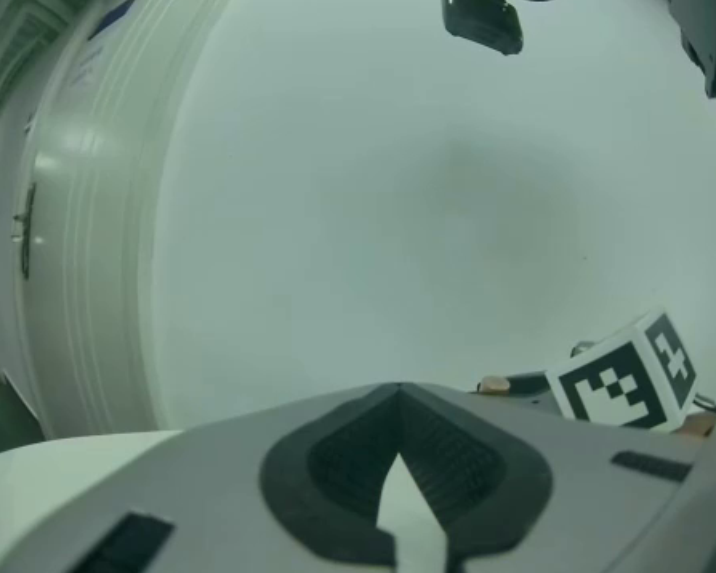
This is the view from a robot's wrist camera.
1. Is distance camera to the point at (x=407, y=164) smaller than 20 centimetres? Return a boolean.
false
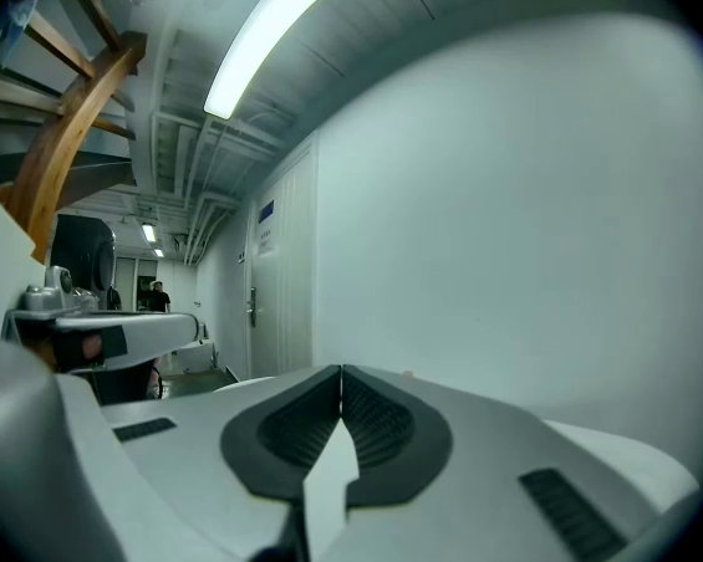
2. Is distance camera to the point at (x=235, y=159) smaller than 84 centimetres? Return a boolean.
false
